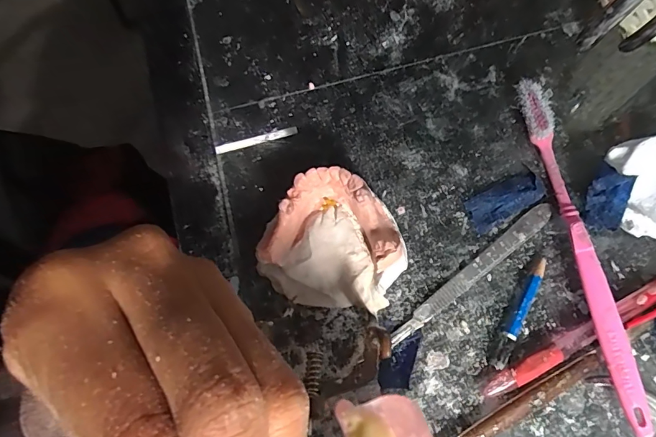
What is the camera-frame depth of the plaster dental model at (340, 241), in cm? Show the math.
Edge pixels: (278, 204), (406, 268)
Physical size across the view ≈ 7.8 cm
Apparent size = √((406 − 278)² + (268 − 204)²) = 143 px
Focal length ≈ 420 px
Distance from the camera = focal length × physical size / apparent size = 420 × 7.8 / 143 = 22.9 cm
